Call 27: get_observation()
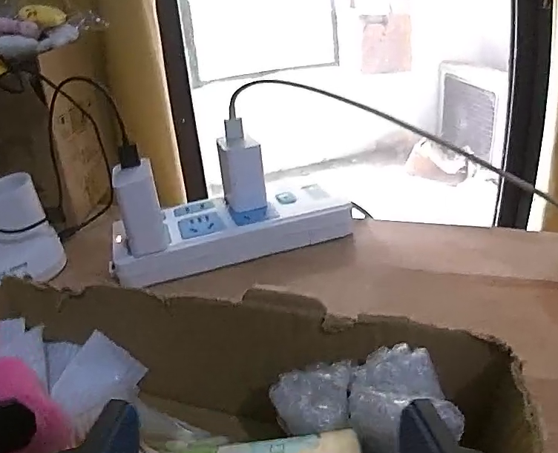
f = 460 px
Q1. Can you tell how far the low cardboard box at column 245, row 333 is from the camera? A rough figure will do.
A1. 190 mm

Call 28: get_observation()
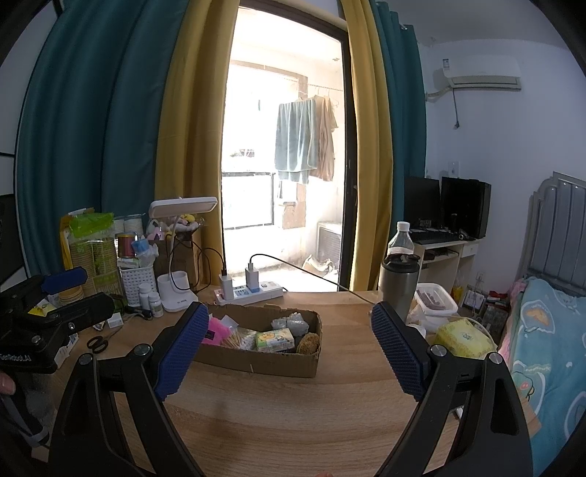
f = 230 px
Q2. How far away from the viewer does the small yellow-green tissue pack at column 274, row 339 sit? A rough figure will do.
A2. 367 mm

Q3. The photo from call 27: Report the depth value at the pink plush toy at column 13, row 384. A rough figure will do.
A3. 156 mm

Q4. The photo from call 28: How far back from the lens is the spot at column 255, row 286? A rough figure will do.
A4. 628 mm

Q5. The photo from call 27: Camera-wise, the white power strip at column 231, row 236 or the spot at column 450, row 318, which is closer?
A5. the spot at column 450, row 318

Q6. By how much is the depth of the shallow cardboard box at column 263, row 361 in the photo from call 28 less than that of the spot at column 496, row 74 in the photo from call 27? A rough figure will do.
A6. 1132 mm

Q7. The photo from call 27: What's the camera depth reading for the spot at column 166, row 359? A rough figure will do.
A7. 212 mm

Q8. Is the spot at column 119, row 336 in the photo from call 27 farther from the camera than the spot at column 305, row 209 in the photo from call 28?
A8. no

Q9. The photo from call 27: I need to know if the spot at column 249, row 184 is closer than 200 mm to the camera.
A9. no

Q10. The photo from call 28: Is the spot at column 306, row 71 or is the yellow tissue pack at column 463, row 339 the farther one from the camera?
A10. the spot at column 306, row 71

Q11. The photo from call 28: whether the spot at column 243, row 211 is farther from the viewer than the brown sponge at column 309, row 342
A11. yes

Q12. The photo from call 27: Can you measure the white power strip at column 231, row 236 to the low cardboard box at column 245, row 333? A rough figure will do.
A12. 153 mm

